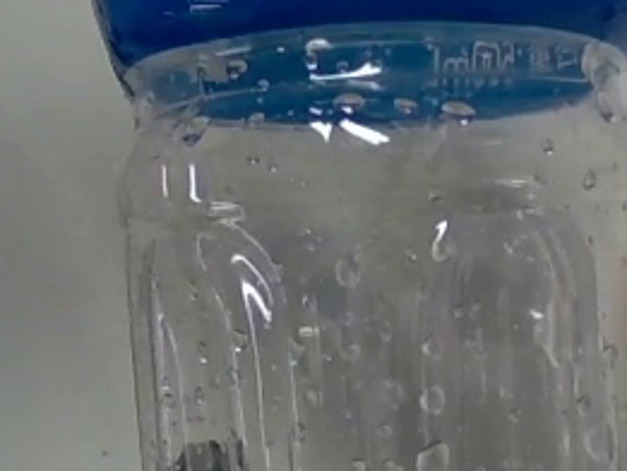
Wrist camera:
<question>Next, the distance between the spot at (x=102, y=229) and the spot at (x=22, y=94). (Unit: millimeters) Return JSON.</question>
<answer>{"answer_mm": 96}</answer>
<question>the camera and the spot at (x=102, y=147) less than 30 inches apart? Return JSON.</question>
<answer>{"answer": true}</answer>
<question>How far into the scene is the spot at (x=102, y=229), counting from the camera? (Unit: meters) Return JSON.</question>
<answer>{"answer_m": 0.421}</answer>
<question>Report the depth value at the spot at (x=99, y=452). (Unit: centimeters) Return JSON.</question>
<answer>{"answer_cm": 37.2}</answer>
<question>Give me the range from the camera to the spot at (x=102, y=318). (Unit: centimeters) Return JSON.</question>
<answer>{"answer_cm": 40.0}</answer>
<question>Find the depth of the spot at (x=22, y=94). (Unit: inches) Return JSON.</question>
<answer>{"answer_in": 18.9}</answer>
